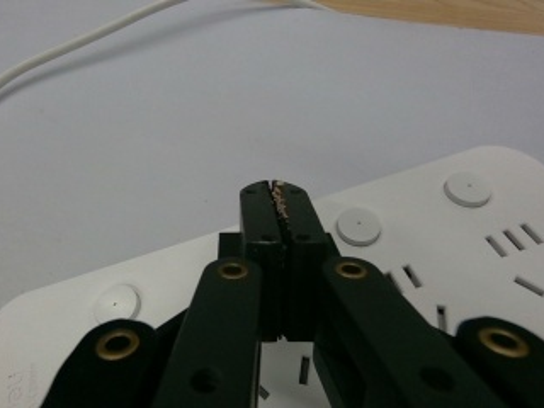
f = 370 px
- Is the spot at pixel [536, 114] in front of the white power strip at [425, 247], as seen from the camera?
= no
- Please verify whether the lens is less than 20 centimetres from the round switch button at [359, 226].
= yes
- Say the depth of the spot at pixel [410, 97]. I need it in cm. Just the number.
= 21.9
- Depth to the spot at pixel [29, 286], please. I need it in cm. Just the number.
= 15.4
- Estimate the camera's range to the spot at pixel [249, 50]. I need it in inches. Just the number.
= 10.2
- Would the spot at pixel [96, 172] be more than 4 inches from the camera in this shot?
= yes
